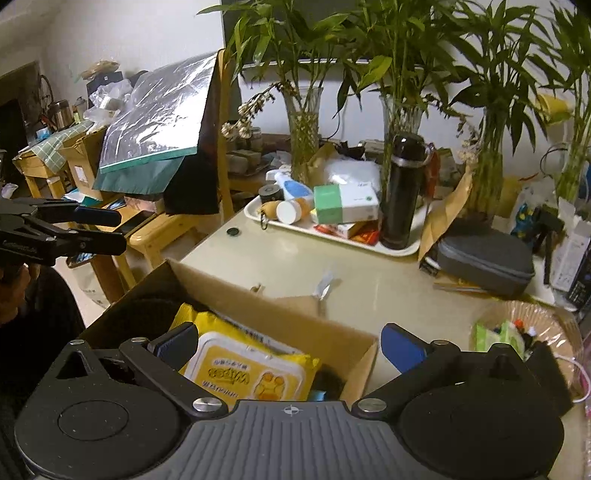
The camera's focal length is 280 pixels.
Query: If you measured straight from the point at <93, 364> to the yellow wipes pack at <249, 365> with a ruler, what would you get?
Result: Approximately 16.1 cm.
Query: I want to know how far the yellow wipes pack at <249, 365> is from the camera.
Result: Approximately 20.6 cm.
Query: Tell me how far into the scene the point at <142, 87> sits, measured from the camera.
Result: Approximately 91.2 cm.
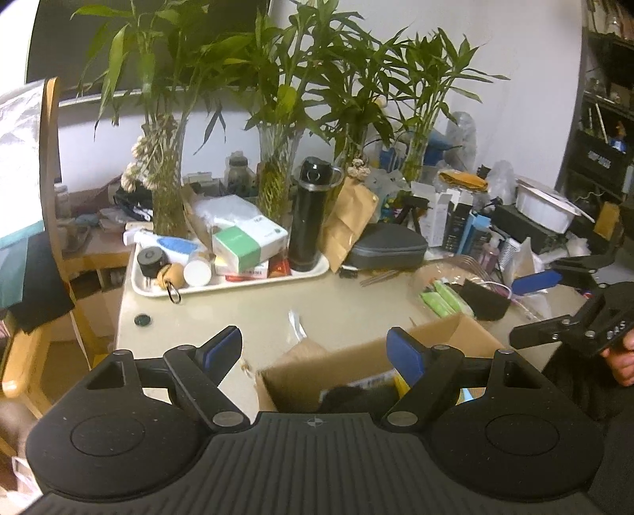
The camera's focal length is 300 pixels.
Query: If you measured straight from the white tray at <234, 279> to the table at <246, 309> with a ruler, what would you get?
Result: Approximately 8.4 cm.
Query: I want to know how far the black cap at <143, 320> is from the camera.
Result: Approximately 44.5 cm.
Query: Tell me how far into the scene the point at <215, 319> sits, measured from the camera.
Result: Approximately 48.9 cm.
